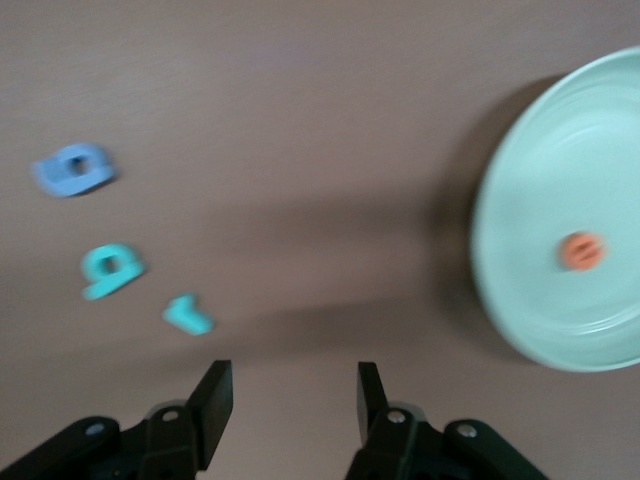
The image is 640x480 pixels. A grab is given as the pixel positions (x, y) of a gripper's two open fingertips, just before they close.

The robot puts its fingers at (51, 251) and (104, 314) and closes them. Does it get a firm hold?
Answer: No

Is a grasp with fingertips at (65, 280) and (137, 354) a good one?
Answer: No

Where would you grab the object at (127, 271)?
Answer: [[85, 232], [132, 300]]

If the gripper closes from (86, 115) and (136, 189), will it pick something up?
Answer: No

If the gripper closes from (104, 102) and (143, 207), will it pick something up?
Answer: No

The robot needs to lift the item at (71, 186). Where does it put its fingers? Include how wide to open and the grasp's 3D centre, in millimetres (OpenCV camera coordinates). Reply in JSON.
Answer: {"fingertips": [[53, 131], [101, 207]], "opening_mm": 46, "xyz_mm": [-134, -39, 211]}

